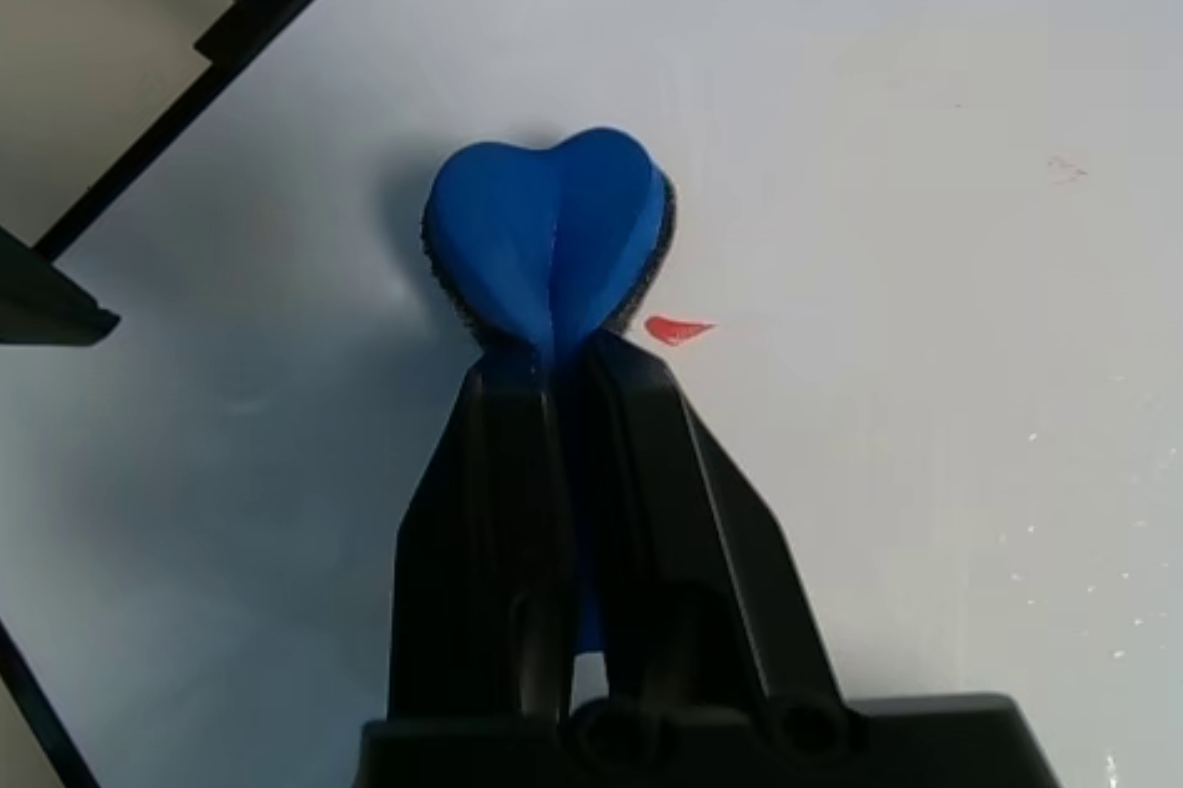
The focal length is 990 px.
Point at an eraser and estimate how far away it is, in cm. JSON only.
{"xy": [552, 223], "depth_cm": 14.1}
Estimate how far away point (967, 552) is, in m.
0.163
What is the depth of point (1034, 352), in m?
0.167
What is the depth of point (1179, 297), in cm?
16.5
